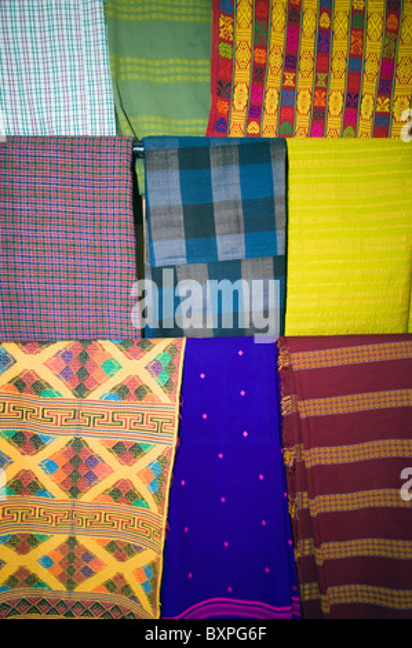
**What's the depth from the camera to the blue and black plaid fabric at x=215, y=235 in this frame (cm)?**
Estimated at 230.5 cm.

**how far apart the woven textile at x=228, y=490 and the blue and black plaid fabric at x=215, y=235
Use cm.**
Around 82.7 cm.

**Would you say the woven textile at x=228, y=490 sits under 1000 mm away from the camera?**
nope

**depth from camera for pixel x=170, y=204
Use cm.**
About 229.3 cm from the camera.

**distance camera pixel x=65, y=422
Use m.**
Approximately 2.300 m.

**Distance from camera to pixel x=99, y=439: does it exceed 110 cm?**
yep

